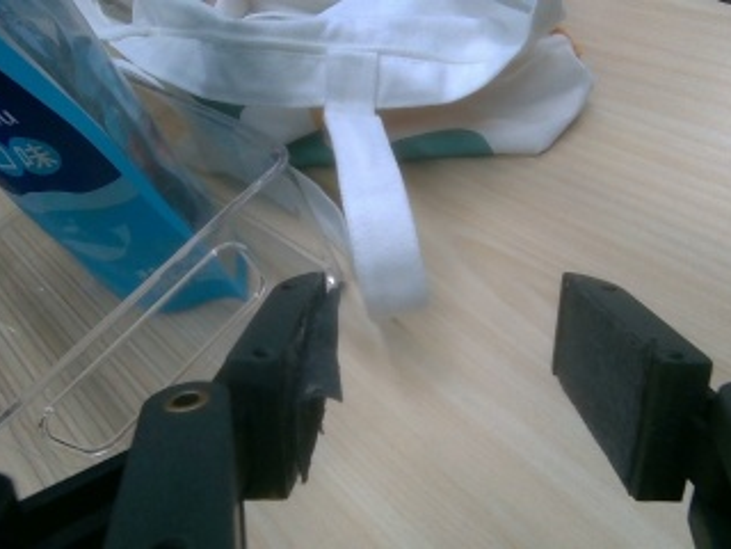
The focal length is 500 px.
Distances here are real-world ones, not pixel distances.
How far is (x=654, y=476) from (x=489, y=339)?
13.0cm

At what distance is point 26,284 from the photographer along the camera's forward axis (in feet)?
0.998

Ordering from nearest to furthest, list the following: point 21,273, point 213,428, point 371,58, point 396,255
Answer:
1. point 213,428
2. point 396,255
3. point 371,58
4. point 21,273

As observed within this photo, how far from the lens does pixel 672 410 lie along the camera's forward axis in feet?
0.228

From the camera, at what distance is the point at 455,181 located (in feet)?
0.853

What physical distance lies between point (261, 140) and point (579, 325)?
0.738 ft

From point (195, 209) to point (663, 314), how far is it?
19.8cm

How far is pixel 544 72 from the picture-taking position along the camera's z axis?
24.6 centimetres

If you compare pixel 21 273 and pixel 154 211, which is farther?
pixel 21 273

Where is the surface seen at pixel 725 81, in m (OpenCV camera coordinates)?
(0.191, -0.102, 0.249)

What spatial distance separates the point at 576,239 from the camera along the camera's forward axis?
0.219 m

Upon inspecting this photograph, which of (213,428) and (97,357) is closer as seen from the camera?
(213,428)

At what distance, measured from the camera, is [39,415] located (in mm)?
243

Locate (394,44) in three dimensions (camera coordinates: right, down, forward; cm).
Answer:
(1.3, -10.5, 22.6)

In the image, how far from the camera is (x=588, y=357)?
88 millimetres

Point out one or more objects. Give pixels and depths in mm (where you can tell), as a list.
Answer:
- blue snack pouch [37,161]: 171 mm
- wooden table [711,172]: 219 mm
- clear plastic tray [85,344]
- white tote bag [428,69]: 224 mm

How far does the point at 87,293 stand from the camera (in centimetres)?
28.5

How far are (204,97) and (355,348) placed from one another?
145 mm
